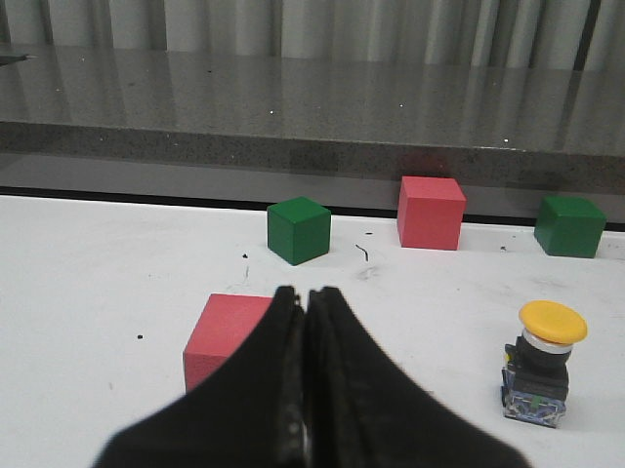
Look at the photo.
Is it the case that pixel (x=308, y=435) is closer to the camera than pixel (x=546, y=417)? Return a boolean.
True

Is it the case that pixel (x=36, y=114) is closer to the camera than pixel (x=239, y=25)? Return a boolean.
True

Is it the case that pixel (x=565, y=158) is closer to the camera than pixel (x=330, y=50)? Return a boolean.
True

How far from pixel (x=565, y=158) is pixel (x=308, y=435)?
20.8 inches

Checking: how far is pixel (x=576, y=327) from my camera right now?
11.4 inches

